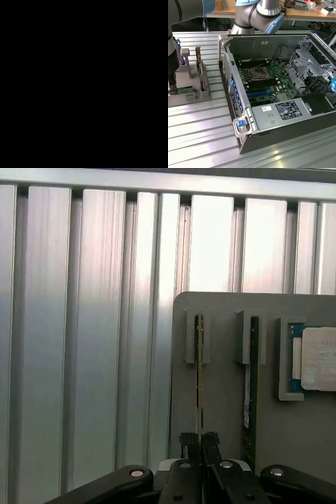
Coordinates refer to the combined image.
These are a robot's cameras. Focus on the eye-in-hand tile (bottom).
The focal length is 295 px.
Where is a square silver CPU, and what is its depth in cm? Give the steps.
Location: (329, 358)
Opposite edges: (329, 390), (332, 327)
Apparent size = sqrt((332 - 329)^2 + (390 - 327)^2) = 63 px
Physical size ≈ 4.3 cm
Depth = focal length * physical size / apparent size = 295 * 4.3 / 63 = 20.1 cm
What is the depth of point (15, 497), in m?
0.219
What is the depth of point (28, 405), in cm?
21.7
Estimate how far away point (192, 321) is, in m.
0.187
